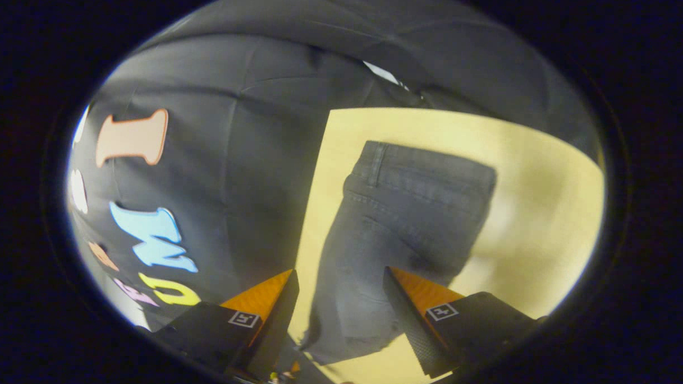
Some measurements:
Q: Roughly how far is the jeans at x=420, y=201 from pixel x=412, y=198 in the actual scene? Round it.
A: Roughly 1 cm in a straight line.
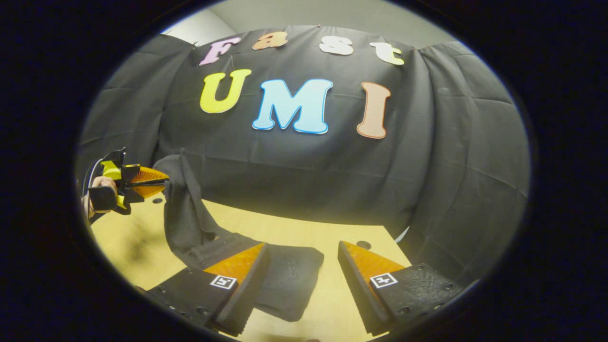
Q: Roughly how far is pixel x=275, y=274 from pixel x=242, y=67 in the actual scene? Round it.
A: Roughly 101 cm in a straight line.
